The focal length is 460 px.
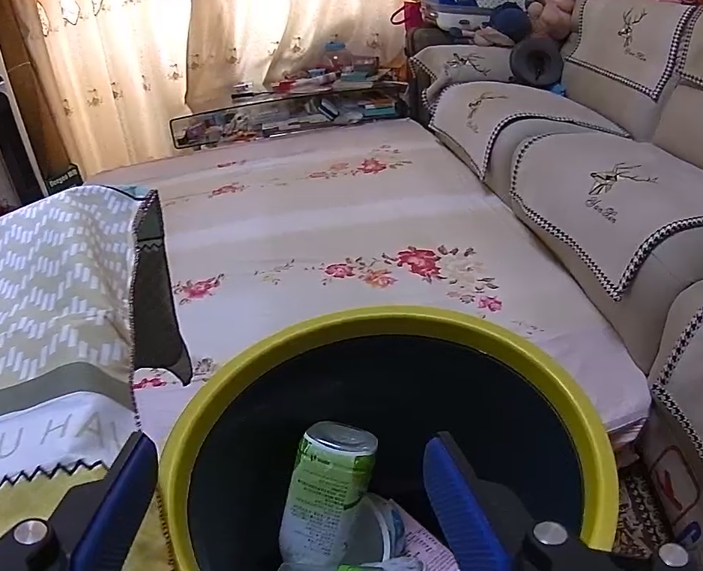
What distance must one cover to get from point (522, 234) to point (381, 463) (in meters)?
1.113

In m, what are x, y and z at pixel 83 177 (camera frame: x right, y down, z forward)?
(-1.632, -0.707, 2.462)

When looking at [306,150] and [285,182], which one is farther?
[306,150]

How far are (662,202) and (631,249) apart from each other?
0.488ft

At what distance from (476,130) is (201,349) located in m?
1.143

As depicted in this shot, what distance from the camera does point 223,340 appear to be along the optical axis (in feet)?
3.301

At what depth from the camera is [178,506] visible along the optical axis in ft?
0.626

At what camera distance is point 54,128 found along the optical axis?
223.9cm

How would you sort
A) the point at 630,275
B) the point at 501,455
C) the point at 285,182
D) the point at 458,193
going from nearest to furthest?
the point at 501,455 < the point at 630,275 < the point at 458,193 < the point at 285,182

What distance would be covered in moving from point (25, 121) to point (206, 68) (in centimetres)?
109.1

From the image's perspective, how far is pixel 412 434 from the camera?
31.4 cm

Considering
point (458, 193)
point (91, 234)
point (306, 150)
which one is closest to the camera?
point (91, 234)

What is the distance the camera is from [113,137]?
2.435 metres

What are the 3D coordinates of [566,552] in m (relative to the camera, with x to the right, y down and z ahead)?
(0.041, 0.046, 0.066)

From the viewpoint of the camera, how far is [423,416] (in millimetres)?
307

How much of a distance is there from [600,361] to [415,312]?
2.471 ft

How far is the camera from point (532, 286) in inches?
42.73

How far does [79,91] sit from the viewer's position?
2232 millimetres

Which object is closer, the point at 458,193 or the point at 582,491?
the point at 582,491

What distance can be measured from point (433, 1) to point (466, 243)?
1.384 meters

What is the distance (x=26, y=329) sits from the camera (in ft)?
0.779

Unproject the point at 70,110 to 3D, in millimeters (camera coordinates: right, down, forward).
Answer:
(-1649, -1112, 2275)

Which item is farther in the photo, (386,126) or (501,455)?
(386,126)
